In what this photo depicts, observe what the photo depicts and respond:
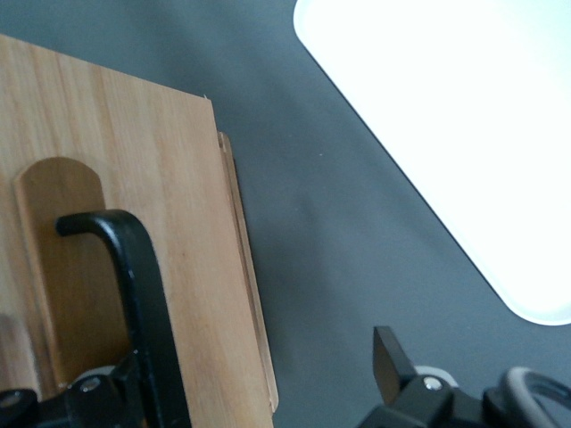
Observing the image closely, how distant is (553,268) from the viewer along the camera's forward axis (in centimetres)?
28.7

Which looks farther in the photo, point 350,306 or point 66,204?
point 350,306

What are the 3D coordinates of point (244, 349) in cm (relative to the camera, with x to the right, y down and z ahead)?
(-2.8, 8.5, 21.6)

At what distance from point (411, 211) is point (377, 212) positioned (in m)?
0.03

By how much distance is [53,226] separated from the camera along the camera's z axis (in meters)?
0.13

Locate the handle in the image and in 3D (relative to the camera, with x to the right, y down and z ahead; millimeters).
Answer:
(134, 286), at (-52, 24, 114)

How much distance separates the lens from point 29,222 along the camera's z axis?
12.4 centimetres

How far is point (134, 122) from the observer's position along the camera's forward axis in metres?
0.17

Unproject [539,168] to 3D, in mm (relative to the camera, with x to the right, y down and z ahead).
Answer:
(208, -38, 283)

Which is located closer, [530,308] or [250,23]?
[530,308]

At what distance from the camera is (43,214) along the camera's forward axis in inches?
5.06

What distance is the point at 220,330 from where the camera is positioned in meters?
0.20

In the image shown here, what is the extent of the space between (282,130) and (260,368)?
244 millimetres

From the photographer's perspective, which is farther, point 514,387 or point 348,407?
point 348,407

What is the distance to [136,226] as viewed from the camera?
0.12m

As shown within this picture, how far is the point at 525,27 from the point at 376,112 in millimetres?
132

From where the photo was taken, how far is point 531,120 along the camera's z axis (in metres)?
0.28

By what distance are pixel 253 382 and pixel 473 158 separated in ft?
0.84
